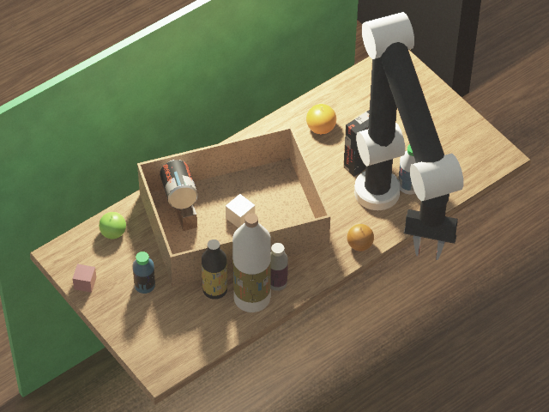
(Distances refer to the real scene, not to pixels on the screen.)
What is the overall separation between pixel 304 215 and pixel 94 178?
59.6 centimetres

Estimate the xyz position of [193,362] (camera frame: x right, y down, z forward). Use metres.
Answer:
(-0.190, 0.367, 4.295)

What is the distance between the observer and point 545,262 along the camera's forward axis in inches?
219.61

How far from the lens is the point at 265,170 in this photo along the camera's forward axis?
4.650 metres

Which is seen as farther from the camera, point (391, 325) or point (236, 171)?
point (391, 325)

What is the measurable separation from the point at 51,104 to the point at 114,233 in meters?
0.349

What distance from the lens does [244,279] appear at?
168.61 inches

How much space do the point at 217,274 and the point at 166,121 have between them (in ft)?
2.125

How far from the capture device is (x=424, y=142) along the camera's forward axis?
160.97 inches

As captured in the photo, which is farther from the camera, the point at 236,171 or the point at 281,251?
the point at 236,171

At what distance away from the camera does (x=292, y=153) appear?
4.632m

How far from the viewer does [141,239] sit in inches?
177.78

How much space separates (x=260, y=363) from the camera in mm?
5347

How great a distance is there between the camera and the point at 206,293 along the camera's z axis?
4.404m

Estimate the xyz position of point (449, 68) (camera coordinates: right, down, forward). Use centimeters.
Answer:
(55.7, -43.9, 585.4)

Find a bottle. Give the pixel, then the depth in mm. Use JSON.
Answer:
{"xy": [251, 265], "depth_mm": 4235}

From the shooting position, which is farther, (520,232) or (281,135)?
(520,232)

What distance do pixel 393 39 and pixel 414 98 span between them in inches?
5.58
